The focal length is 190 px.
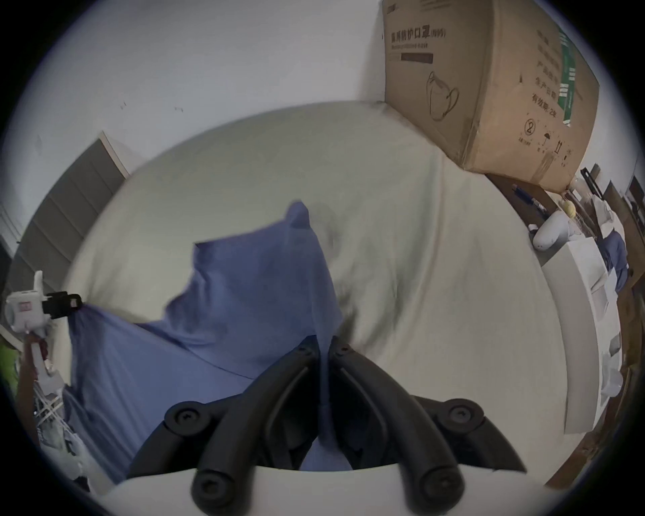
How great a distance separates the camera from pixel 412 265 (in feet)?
0.605

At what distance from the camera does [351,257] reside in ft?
0.651

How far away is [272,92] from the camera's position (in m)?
0.585

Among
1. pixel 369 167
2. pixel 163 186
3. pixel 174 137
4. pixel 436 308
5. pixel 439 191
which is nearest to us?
pixel 436 308

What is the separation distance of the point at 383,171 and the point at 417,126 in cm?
32.4

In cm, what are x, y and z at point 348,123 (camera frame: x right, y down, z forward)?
(7.1, -35.9, 42.6)

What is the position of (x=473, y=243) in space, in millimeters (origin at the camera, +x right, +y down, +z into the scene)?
(190, -19, 192)

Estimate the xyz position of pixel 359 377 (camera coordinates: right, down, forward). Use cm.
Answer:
(1.5, 4.7, 6.6)

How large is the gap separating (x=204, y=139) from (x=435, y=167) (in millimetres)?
798

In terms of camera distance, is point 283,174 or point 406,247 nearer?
point 406,247

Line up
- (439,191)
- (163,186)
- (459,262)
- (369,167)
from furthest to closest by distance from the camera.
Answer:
(163,186) > (369,167) > (439,191) > (459,262)

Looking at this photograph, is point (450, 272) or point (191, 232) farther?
point (191, 232)

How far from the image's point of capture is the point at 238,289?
0.181m

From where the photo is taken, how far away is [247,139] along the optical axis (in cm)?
44.4

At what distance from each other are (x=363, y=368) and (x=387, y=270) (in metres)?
0.128

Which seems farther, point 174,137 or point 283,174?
point 174,137

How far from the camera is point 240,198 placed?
28.1 cm

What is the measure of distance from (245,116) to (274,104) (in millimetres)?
142

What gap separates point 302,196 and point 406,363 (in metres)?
0.239

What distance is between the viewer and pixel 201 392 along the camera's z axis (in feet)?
0.429

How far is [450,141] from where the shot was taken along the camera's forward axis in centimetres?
30.3

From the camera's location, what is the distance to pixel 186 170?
1.343ft

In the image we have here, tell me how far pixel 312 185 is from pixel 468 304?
0.838 ft
